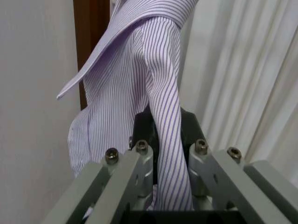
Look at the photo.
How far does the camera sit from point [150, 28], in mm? 117 mm
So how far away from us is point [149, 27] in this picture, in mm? 118 mm
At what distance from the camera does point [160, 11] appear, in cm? 11.8 cm
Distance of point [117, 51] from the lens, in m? 0.145 m
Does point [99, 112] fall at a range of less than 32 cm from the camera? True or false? true
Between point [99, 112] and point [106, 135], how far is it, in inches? 0.8 in
